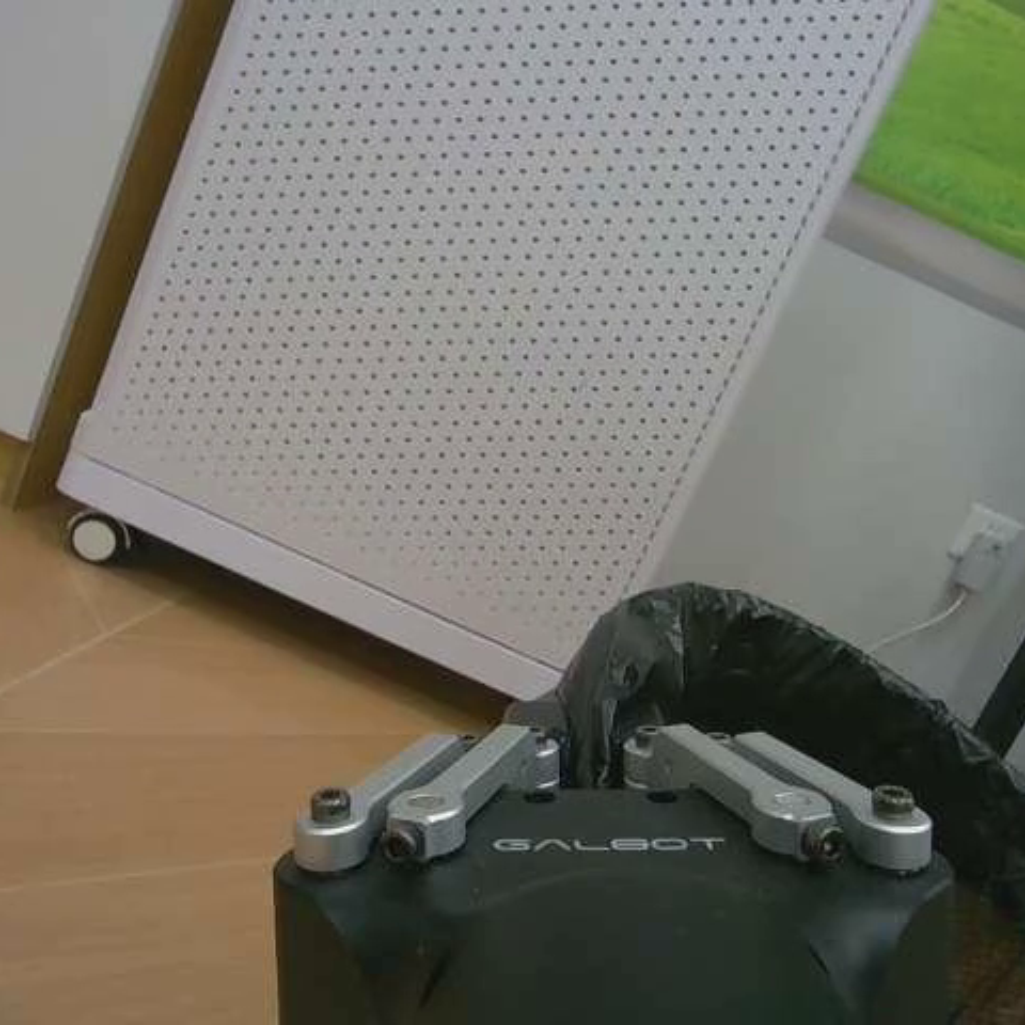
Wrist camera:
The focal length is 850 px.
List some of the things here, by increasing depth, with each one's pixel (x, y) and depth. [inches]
white pegboard on wheels: [440, 323], 29.9 in
white power plug: [983, 545], 49.9 in

